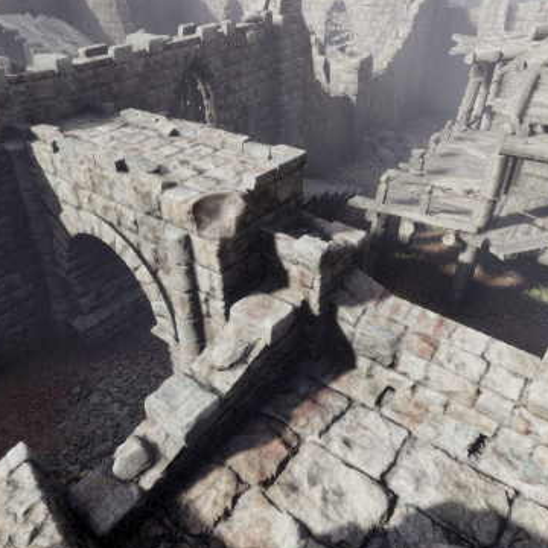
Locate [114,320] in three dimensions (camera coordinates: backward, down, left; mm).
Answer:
(-11542, 1033, 3724)

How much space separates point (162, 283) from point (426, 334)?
423cm

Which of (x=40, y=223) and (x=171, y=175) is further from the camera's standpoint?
(x=40, y=223)

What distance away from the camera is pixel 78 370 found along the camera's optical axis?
10.8 m

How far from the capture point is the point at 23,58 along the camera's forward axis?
27.4 meters

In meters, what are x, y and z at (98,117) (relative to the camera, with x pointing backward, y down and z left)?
(-10.05, -3.34, 3.73)

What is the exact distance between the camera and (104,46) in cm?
1067

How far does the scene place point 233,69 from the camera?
45.6 feet

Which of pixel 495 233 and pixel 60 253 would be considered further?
pixel 495 233

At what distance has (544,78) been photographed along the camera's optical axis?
1092 cm

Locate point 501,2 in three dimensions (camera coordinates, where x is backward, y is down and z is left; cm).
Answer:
(-2465, -1449, -1210)

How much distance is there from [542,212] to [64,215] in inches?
427

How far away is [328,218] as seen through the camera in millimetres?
16876

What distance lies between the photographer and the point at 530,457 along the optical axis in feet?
21.2

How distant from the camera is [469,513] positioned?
19.5 ft

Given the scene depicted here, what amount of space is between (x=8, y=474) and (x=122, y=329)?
6437 mm

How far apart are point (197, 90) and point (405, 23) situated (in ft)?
52.0

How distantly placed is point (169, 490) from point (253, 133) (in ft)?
39.3

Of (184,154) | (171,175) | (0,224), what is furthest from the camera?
(0,224)

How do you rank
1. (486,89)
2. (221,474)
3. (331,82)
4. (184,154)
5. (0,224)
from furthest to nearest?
(331,82) → (486,89) → (0,224) → (184,154) → (221,474)

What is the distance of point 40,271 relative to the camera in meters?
10.9

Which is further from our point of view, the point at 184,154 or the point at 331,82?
the point at 331,82

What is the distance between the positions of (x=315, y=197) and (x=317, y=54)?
8762 millimetres
